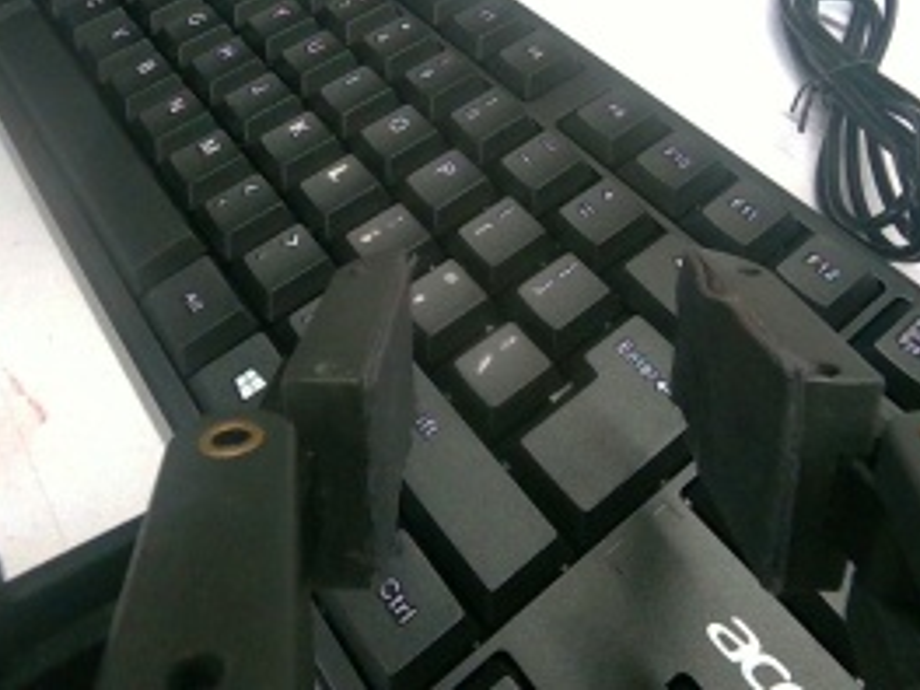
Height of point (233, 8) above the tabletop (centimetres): 2.0
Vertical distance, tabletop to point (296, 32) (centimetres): 2.1
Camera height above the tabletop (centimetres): 14.3
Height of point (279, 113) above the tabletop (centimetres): 2.0
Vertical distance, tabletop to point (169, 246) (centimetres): 1.9
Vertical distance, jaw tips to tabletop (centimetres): 4.8
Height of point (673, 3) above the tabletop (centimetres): 0.0
